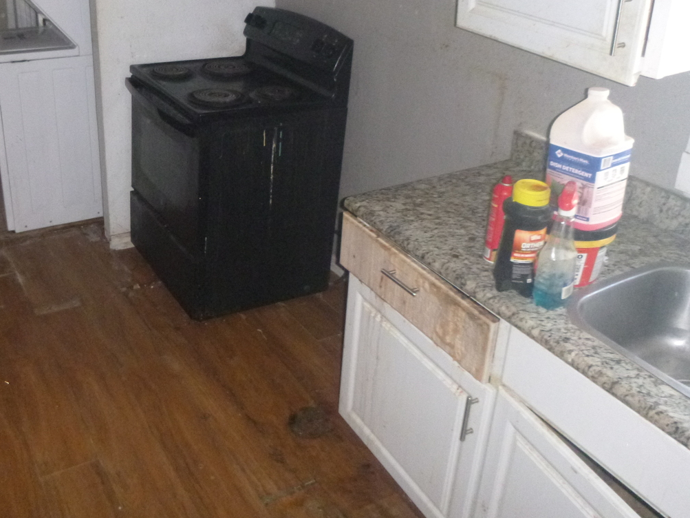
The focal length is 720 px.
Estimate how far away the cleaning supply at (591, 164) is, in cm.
152.4
